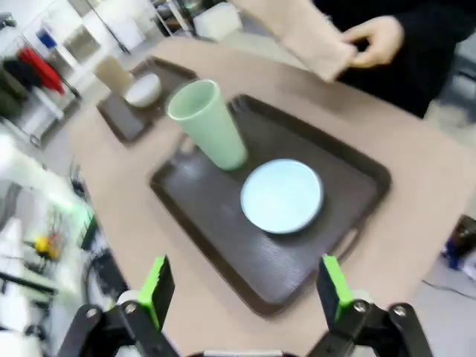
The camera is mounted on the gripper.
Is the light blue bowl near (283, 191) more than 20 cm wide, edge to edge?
Nope.
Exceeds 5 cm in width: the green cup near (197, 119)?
Yep.
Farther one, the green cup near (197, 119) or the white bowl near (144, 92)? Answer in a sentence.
The farther one is the white bowl.
